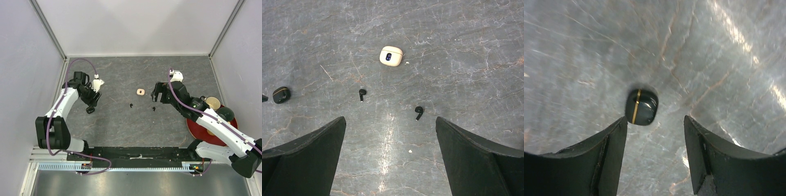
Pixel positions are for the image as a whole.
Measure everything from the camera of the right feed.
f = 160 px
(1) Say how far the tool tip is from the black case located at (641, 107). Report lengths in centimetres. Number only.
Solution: 6.8
